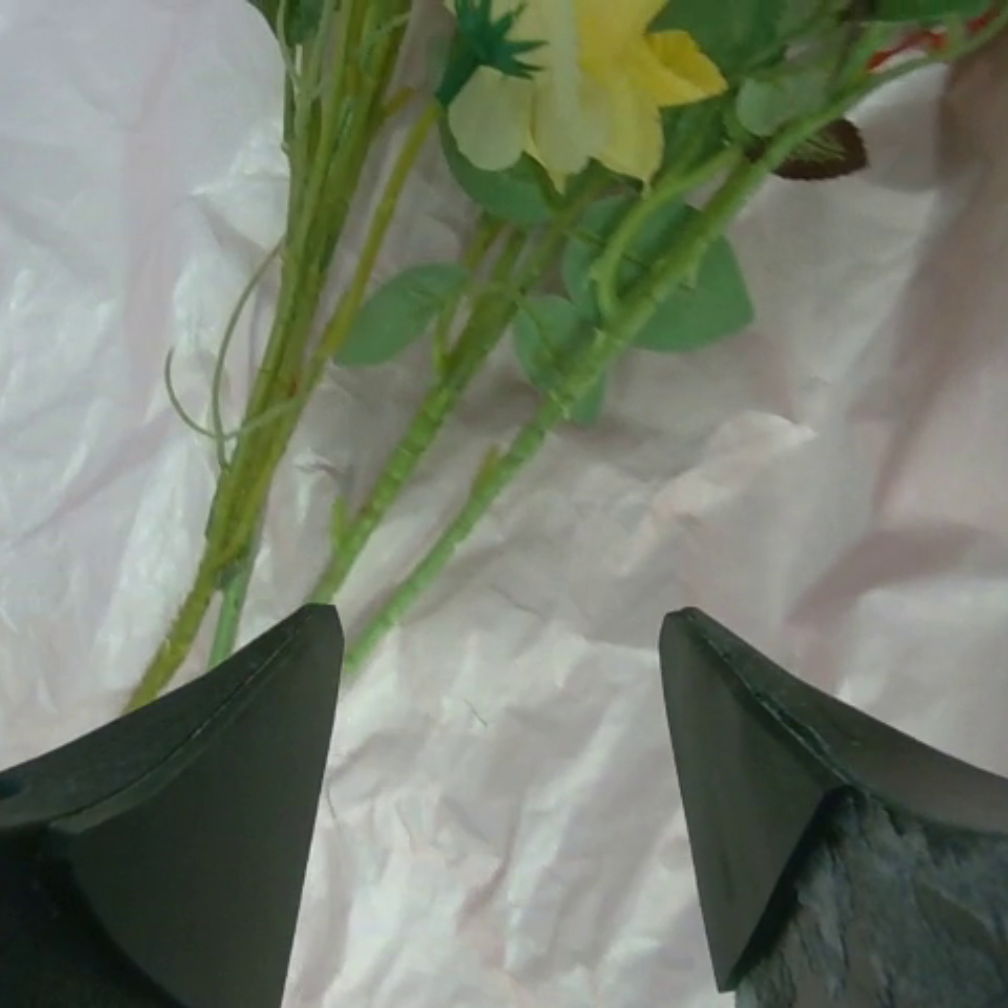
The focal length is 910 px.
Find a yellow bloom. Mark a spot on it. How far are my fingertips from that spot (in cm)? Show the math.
Where the fingertips would meet: at (499, 626), depth ≈ 14.9 cm
Yellow bloom: at (622, 72), depth ≈ 14.9 cm
Ahead = object depth - fingertip depth = 14.9 - 14.9 = 0.0 cm
Right of the fingertips ≈ 2.0 cm
Down from the fingertips ≈ -9.1 cm
Total distance = √(ahead² + right² + down²) = √(0.0² + 2.0² + (-9.1)²) = 9.3 cm
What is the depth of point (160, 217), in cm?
22.6
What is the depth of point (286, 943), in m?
0.115
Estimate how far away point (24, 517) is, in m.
0.249
